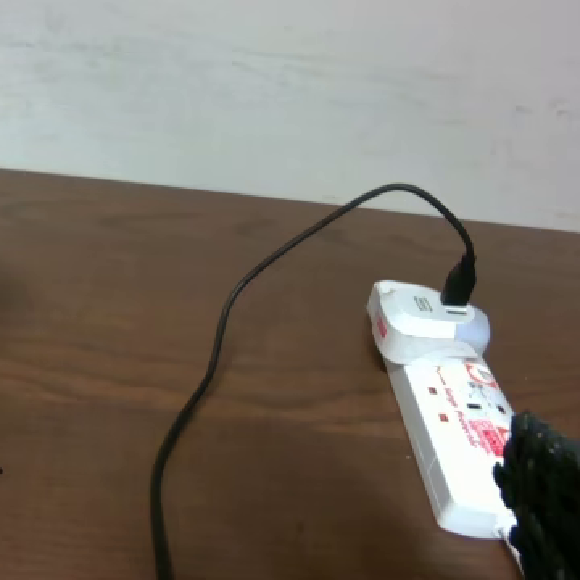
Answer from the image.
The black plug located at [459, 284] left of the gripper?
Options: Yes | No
No
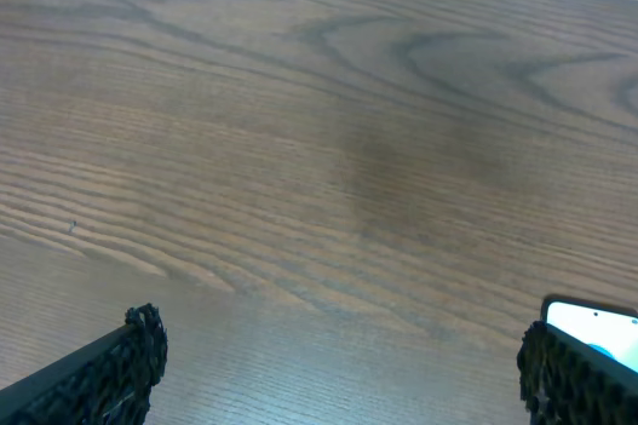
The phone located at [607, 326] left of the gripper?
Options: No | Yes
No
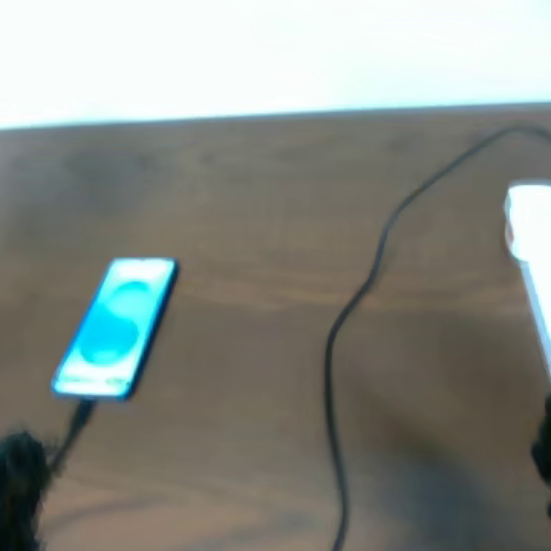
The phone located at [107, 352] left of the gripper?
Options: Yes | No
Yes
